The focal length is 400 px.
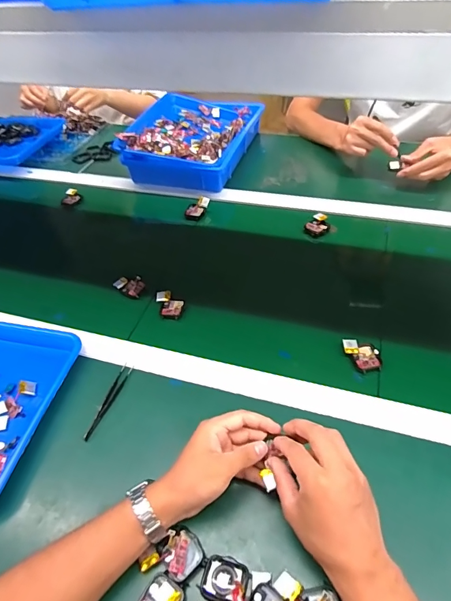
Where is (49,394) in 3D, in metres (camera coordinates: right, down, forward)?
(-0.226, 0.121, 0.509)

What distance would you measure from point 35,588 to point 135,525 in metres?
0.093

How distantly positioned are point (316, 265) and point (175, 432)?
85.1 centimetres

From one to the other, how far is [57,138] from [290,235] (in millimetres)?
701

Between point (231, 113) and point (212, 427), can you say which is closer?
point (212, 427)

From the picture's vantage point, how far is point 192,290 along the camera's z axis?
4.422ft

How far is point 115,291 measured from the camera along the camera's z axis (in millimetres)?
659

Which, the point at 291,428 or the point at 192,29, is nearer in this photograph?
the point at 192,29

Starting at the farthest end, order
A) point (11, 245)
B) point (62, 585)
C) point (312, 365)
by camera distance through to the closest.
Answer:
point (11, 245) > point (312, 365) > point (62, 585)

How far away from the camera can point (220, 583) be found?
0.388m

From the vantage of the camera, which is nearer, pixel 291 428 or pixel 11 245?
pixel 291 428

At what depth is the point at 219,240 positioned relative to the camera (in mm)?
1291

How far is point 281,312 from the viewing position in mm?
1346

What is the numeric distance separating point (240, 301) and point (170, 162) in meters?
0.623

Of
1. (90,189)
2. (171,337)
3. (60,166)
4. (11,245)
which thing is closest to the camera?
(171,337)

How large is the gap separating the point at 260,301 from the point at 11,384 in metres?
0.916

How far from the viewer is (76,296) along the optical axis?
66.1cm

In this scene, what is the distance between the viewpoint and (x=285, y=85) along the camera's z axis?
10.99 inches

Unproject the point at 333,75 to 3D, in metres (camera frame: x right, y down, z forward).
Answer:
(0.073, -0.151, 0.266)

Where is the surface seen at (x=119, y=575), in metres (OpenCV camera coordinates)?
(-0.100, 0.261, 0.376)

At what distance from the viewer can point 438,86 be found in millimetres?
252

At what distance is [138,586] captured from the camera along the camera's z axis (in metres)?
0.384

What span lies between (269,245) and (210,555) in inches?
38.73
